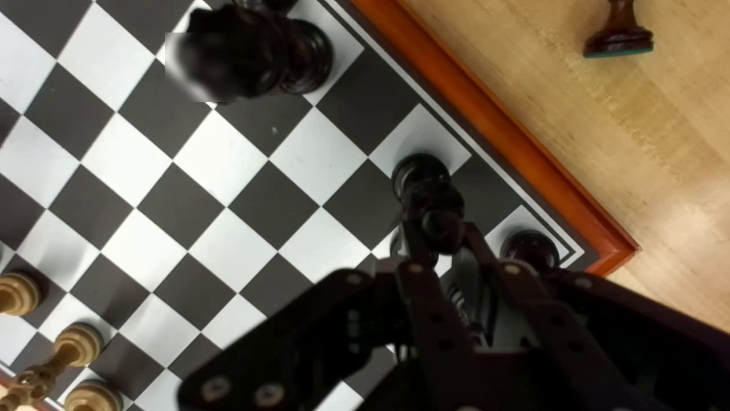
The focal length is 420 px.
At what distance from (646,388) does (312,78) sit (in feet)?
0.53

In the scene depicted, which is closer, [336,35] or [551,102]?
[336,35]

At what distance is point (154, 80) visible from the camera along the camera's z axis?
226 mm

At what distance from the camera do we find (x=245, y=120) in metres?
0.23

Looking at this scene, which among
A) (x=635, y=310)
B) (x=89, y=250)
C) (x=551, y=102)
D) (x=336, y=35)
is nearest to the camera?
(x=635, y=310)

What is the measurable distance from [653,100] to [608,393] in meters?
0.22

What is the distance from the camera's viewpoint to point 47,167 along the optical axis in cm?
24.5

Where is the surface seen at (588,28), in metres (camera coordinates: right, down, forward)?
(0.119, -0.094, 0.223)

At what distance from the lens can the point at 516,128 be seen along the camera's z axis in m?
0.23

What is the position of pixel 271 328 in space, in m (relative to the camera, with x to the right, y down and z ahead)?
(-0.022, 0.029, 0.098)

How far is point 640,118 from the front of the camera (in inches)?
9.24

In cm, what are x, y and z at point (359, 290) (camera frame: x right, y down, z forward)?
(-0.2, 2.3, 11.3)

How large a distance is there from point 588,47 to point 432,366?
19.6 centimetres

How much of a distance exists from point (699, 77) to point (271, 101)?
23.2 cm

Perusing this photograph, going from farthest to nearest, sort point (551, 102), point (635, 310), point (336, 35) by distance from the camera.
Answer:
point (551, 102), point (336, 35), point (635, 310)

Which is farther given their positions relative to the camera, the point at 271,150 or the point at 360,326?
the point at 271,150

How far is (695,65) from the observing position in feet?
0.74

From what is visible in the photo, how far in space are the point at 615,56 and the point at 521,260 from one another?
11.1cm

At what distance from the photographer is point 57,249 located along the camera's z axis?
260mm

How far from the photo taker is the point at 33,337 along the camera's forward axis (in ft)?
0.92

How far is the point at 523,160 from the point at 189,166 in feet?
0.61

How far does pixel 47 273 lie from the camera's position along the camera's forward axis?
0.872ft
